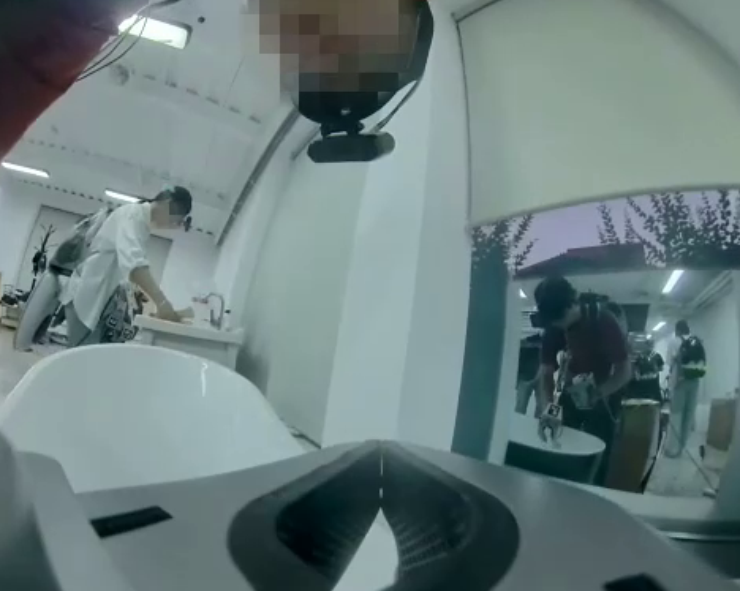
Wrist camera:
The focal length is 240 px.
Question: The point at (206, 305) or the point at (587, 190): which one is farther away from the camera?
Answer: point at (206, 305)

Question: Estimate how far from the lens the point at (566, 157) is. Measure in inches. No need to be exact. Just the number.
Answer: 14

Question: Which is nearest the camera out of the point at (233, 380) and the point at (516, 139)?
Answer: point at (516, 139)

Question: Need depth of the point at (516, 324) from the camera. Measure in inches. No need to be exact. Just the number.
Answer: 25

Question: The point at (233, 380) and the point at (206, 305): distance (inches)? No need to be exact. Just the number.
Answer: 84

Question: Quick one: depth of the point at (241, 332) (inches)? No need to be exact. Just the number.
Answer: 44

